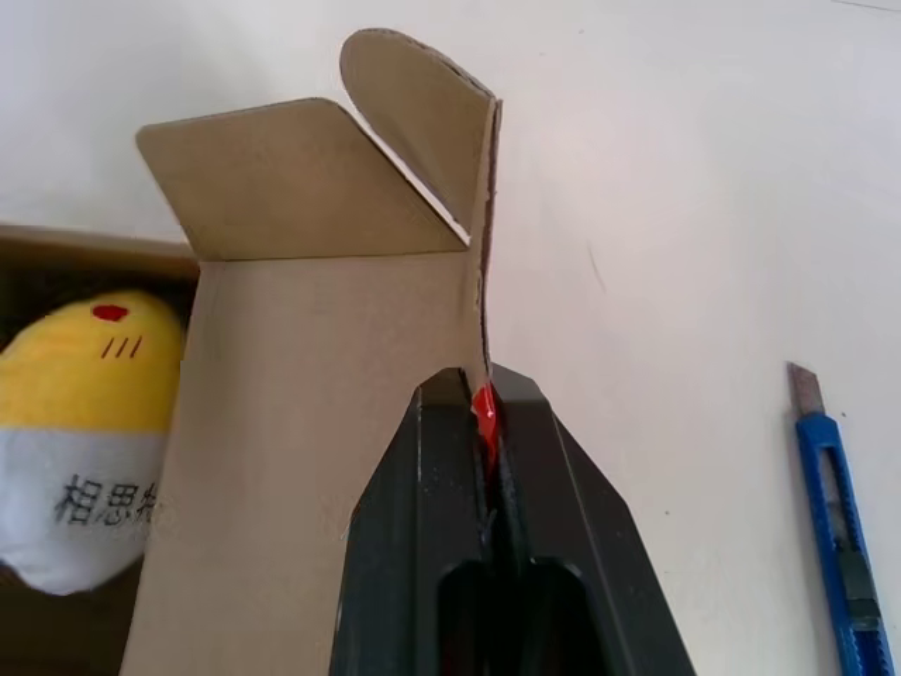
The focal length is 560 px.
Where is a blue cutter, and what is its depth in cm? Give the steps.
Pixel: (824, 457)
Opposite edges: (815, 526), (857, 516)
Apparent size = sqrt((857 - 815)^2 + (526 - 516)^2) = 43 px
Physical size: about 1.4 cm
Depth = focal length * physical size / apparent size = 560 * 1.4 / 43 = 18.2 cm
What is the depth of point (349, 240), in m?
0.14
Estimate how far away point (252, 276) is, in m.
0.16
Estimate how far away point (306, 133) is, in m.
0.12
